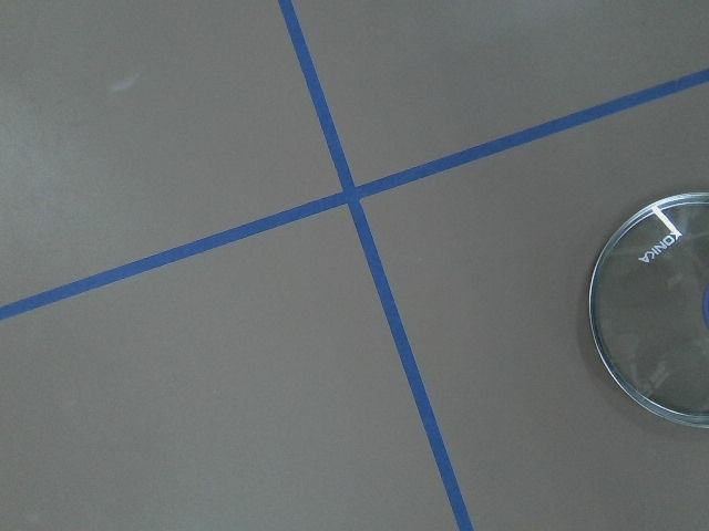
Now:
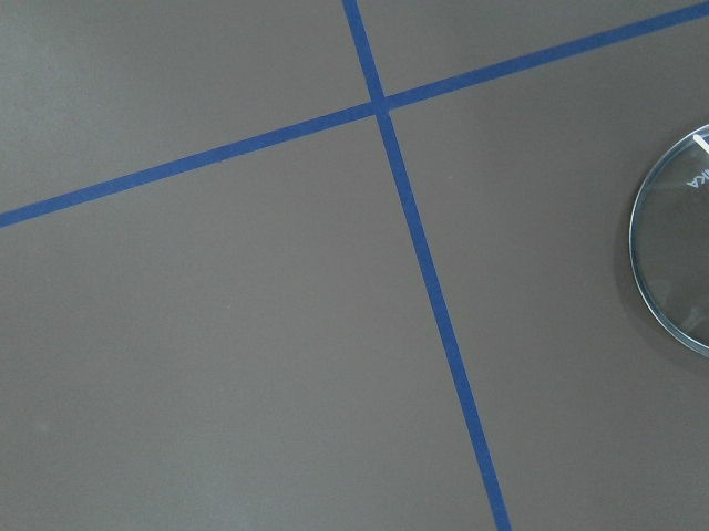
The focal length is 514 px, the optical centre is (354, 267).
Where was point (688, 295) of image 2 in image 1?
[648, 361]
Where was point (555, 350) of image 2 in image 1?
[527, 418]
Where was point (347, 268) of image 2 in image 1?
[327, 348]
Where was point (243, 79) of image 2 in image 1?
[223, 174]
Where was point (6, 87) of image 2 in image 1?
out of view
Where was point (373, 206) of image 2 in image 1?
[349, 288]
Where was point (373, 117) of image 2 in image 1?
[346, 206]
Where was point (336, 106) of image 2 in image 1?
[310, 197]
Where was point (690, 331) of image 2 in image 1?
[652, 393]
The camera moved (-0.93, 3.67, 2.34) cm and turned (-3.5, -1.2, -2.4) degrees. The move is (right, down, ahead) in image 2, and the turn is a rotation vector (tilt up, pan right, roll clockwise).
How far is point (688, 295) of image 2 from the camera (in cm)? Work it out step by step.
In image 1: (648, 361)
Lens distortion: small
Without the rotation = (648, 361) rotated by (3.5, 1.2, 2.4) degrees = (656, 342)
Shift in y = 342 - 295 = 47 px
Pixels from centre = 342 - 267 = 75 px
Depth = (focal length * move down - pixels from centre * move ahead) / shift = (514 * 3.67 - 75 * 2.34) / 47 = (1886.38 - 175.5) / 47 = 1710.88 / 47 = 36.4 cm
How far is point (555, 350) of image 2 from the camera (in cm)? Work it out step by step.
In image 1: (527, 418)
Lens distortion: small
Without the rotation = (527, 418) rotated by (3.5, 1.2, 2.4) degrees = (530, 393)
Shift in y = 393 - 350 = 43 px
Pixels from centre = 393 - 267 = 126 px
Depth = (focal length * move down - pixels from centre * move ahead) / shift = (514 * 3.67 - 126 * 2.34) / 43 = (1886.38 - 294.84) / 43 = 1591.54 / 43 = 37.0 cm
